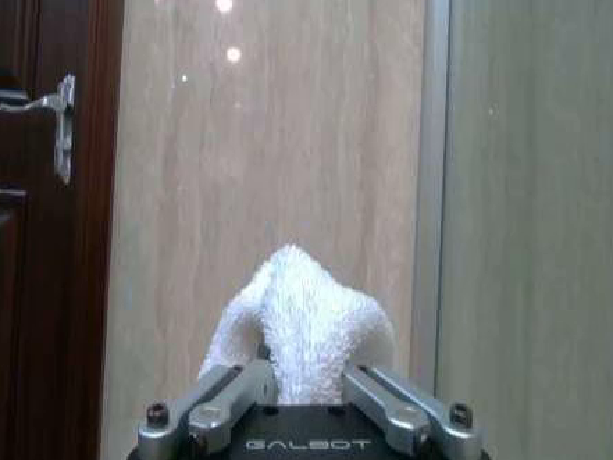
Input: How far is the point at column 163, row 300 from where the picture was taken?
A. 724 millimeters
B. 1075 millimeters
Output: A
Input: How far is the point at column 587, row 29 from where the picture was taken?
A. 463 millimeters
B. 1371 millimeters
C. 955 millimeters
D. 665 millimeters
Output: A
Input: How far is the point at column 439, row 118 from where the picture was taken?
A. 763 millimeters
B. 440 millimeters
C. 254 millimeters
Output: A
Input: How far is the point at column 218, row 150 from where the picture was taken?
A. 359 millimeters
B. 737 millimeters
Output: B
